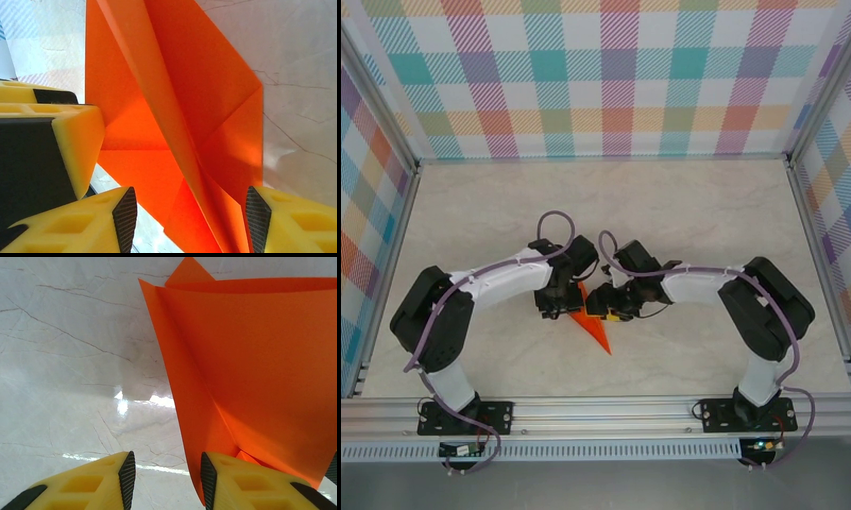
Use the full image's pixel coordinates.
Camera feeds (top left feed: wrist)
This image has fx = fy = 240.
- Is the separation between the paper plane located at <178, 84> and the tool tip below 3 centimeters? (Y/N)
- N
